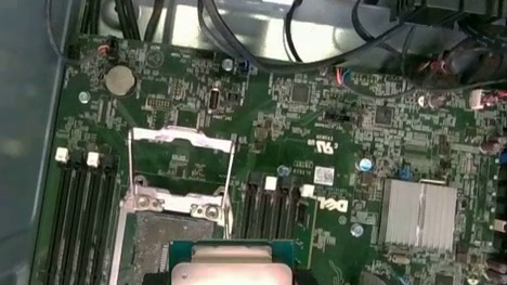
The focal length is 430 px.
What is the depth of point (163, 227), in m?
0.284
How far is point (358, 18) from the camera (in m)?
0.285
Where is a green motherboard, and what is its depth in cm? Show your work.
Pixel: (379, 186)
Opposite edges: (46, 180), (492, 236)
Span in pixels = sqrt((492 - 46)^2 + (236 - 180)^2) = 450 px
True span ≈ 30.1 cm
Depth = focal length * true span / span in pixels = 430 * 30.1 / 450 = 28.8 cm
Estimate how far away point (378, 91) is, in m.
0.294
